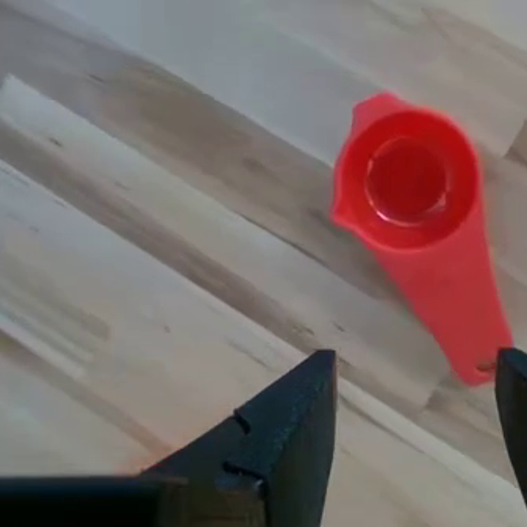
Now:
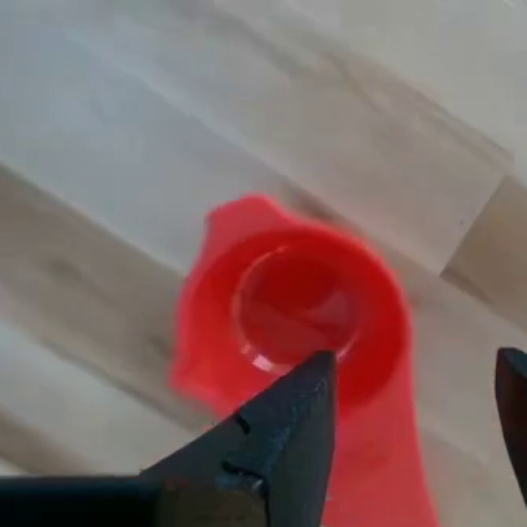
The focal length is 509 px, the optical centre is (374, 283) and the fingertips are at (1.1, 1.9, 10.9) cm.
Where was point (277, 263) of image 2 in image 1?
[397, 143]
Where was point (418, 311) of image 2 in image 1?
[488, 182]
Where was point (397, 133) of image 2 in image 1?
[471, 59]
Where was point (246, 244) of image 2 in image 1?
[379, 124]
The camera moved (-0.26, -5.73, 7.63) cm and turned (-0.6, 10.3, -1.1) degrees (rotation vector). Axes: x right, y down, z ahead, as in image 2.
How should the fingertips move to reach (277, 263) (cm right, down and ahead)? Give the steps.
In image 1: (397, 143)
Lens distortion: small
Without the rotation = (397, 143) rotated by (0.6, -10.3, 1.1) degrees = (308, 136)
Disparity in y = 136 - 263 = -127 px
Pixels from centre = 136 - 283 = -147 px
Depth = (focal length * move down - pixels from centre * move ahead) / disparity = (509 * (-5.73) - (-147) * 7.63) / (-127) = (-2916.57 - (-1121.61)) / (-127) = -1794.96 / (-127) = 14.1 cm
Right of the camera = (x - centre x) * depth / focal length = (277 - 374) * 14.1 / 509 = -2.7 cm
Down from the camera = (y - centre y) * depth / focal length = (263 - 283) * 14.1 / 509 = -0.6 cm
Offset = (right, down, depth) - fingertips = (-2.7, -0.6, 14.1) - (1.1, 1.9, 10.9) = (-3.8, -2.5, 3.2) cm
Between the fingers? no
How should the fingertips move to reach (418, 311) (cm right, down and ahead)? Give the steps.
In image 1: (488, 182)
Lens distortion: small
Without the rotation = (488, 182) rotated by (0.6, -10.3, 1.1) degrees = (397, 180)
Disparity in y = 180 - 311 = -131 px
Pixels from centre = 180 - 283 = -103 px
Depth = (focal length * move down - pixels from centre * move ahead) / disparity = (509 * (-5.73) - (-103) * 7.63) / (-131) = (-2916.57 - (-785.89)) / (-131) = -2130.68 / (-131) = 16.3 cm
Right of the camera = (x - centre x) * depth / focal length = (418 - 374) * 16.3 / 509 = 1.4 cm
Down from the camera = (y - centre y) * depth / focal length = (311 - 283) * 16.3 / 509 = 0.9 cm
Offset = (right, down, depth) - fingertips = (1.4, 0.9, 16.3) - (1.1, 1.9, 10.9) = (0.3, -1.0, 5.4) cm
Between the fingers? no
